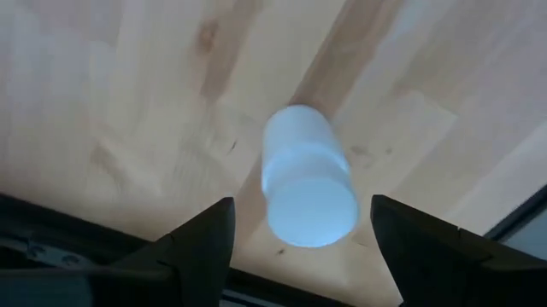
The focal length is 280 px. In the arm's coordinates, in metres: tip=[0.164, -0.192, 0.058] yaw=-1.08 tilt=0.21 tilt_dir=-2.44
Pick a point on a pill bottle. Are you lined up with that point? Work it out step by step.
Pill bottle: pixel (305, 177)
Spot straight below the gripper: (301, 204)
Gap right in the picture ~ 0.001 m
Gap up in the picture ~ 0.013 m
Picture right, in the arm's axes = (cos(yaw), sin(yaw)) = (cos(-1.08), sin(-1.08)) = (0.471, -0.882)
Picture up, in the arm's axes = (-sin(yaw), cos(yaw)) = (0.882, 0.471)
Move = gap right * picture right + gap up * picture up = 0.001 * (0.471, -0.882) + 0.013 * (0.882, 0.471) = (0.012, 0.005) m
Goal = tip + move = (0.164, -0.192) + (0.012, 0.005) = (0.176, -0.187) m
Length of the move = sqrt(0.012**2 + 0.005**2) = 0.013 m
Lined up (within 0.02 m)? 0.013 < 0.02, so yes
